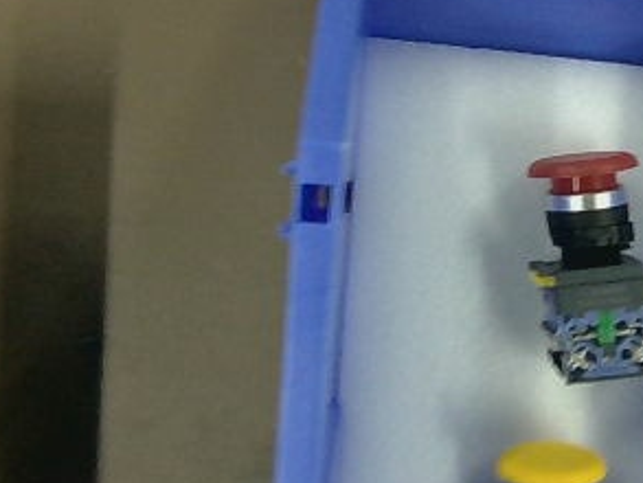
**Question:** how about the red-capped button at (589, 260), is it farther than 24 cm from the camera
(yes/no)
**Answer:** yes

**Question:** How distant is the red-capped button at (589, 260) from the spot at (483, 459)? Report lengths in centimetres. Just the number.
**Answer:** 9.6

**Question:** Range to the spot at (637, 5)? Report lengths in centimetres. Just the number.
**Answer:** 34.8

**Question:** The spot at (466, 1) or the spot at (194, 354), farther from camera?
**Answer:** spot at (194, 354)

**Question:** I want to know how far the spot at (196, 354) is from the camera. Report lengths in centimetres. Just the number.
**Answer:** 43.1

